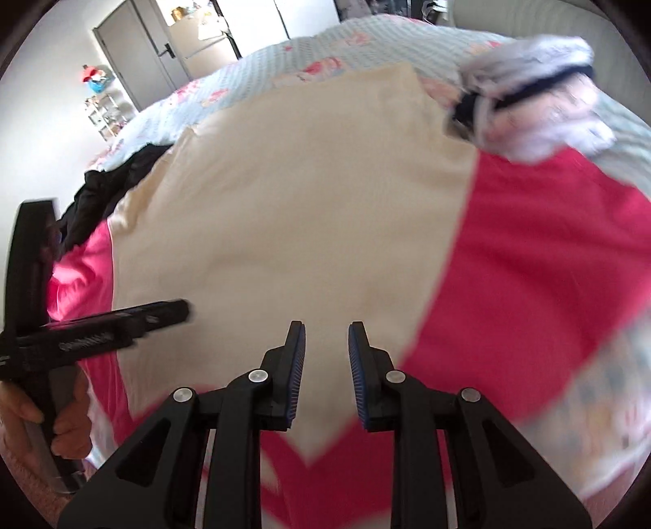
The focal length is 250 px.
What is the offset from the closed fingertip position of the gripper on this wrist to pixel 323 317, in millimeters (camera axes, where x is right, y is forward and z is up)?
(-2, 37, 4)

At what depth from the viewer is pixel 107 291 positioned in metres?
0.242

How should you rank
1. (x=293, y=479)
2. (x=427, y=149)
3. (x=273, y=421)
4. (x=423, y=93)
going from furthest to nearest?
(x=423, y=93) > (x=427, y=149) > (x=293, y=479) > (x=273, y=421)

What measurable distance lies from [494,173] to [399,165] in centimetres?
9.2

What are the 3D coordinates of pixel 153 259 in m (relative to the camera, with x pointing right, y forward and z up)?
(-0.207, 0.256, 0.012)

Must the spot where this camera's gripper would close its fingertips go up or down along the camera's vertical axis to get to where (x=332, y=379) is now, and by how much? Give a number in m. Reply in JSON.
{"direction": "down", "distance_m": 0.030}

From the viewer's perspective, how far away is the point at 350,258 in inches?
7.20

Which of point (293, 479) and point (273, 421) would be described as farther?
point (293, 479)

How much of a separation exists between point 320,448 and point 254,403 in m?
0.086

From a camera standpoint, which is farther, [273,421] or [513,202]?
[513,202]

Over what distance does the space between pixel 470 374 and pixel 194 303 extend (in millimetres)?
218

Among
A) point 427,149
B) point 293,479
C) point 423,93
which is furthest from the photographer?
point 423,93

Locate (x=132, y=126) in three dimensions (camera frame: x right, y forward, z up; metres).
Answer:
(-1.021, 0.892, 0.757)

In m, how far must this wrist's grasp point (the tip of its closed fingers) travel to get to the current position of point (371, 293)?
0.050

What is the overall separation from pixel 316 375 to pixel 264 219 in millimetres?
152

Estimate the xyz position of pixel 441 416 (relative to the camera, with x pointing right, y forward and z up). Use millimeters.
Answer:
(37, 65, -47)

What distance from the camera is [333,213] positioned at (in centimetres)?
21.2

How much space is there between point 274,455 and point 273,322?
0.306 ft

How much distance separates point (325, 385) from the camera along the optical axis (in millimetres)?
142

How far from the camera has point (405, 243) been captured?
0.574ft

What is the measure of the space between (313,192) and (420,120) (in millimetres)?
168

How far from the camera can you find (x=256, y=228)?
231 mm

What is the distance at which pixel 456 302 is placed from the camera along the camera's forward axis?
5.47 inches

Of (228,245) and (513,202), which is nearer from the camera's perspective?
(513,202)

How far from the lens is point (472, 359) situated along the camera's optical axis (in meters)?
0.121

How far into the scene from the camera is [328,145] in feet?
0.894

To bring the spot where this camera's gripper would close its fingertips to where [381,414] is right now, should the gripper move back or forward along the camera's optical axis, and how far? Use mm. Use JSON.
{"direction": "back", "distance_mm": 62}
